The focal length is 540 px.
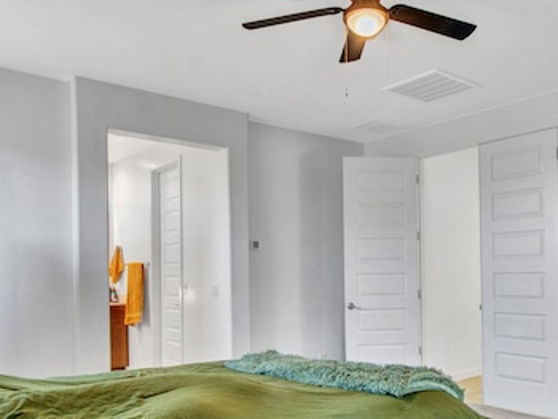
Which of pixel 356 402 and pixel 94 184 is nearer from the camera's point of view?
pixel 356 402

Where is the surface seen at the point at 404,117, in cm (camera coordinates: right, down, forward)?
(116, -84, 490)

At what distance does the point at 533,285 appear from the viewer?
410 cm

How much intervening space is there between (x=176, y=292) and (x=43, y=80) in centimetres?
245

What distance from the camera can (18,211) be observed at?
3.92 meters

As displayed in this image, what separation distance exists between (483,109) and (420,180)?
97 cm

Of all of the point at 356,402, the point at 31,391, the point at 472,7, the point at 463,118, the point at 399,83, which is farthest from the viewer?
the point at 463,118

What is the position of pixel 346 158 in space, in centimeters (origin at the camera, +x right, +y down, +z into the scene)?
(68, -49, 523)

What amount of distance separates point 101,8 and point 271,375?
7.09 ft

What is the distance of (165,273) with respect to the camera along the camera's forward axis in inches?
238

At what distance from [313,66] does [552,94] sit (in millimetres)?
1972

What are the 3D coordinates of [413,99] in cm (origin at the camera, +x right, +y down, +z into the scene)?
(111, -89, 435)

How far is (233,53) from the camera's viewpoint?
360 cm

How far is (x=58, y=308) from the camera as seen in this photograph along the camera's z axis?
3948mm

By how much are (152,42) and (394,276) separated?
2.96 metres

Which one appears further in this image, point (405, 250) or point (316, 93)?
point (405, 250)

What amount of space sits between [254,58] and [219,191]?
1.53 m

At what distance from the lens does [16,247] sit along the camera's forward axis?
12.8 feet

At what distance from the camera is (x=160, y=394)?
183cm

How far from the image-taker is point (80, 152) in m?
4.06

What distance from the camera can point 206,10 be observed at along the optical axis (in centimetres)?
305

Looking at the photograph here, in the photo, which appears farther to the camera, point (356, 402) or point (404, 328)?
point (404, 328)

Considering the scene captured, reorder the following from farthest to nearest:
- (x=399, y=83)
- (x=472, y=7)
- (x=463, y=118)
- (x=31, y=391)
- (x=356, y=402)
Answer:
(x=463, y=118)
(x=399, y=83)
(x=472, y=7)
(x=31, y=391)
(x=356, y=402)
